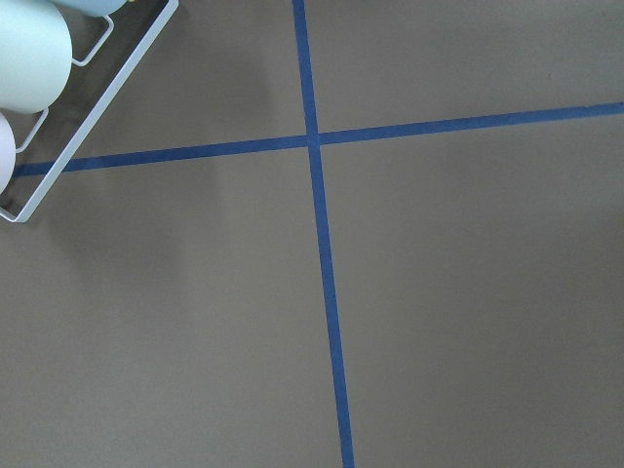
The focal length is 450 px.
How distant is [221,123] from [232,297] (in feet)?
0.481

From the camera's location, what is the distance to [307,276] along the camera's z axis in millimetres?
381

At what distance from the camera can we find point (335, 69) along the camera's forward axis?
15.04 inches

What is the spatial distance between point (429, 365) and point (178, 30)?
0.351 m

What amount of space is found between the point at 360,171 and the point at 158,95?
0.181m

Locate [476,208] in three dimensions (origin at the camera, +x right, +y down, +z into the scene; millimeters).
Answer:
(139, -24, 384)

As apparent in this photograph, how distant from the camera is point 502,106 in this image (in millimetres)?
384

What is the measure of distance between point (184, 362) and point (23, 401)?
5.44 inches

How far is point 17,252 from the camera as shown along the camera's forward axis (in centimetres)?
37.7

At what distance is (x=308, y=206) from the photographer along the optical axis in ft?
1.252

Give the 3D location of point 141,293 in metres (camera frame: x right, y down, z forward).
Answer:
(-0.142, 0.048, 0.379)

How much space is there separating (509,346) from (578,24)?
0.281 metres

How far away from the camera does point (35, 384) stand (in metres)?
0.377

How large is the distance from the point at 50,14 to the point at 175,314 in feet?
0.760

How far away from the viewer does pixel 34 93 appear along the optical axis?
0.940 ft

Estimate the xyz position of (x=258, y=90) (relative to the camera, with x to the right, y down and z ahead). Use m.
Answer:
(-0.045, -0.123, 0.381)

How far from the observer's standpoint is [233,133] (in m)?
0.381

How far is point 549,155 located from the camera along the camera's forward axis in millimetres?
385
